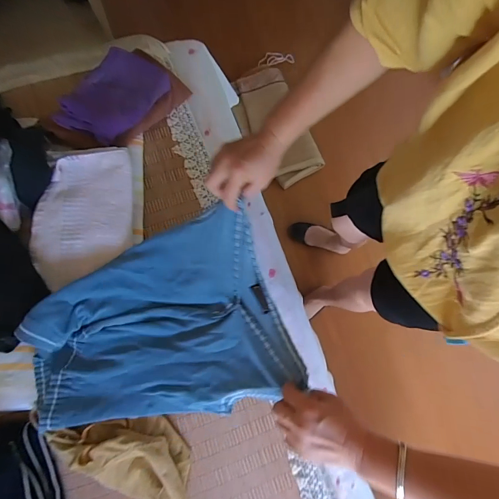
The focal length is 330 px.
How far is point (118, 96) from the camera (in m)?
0.66
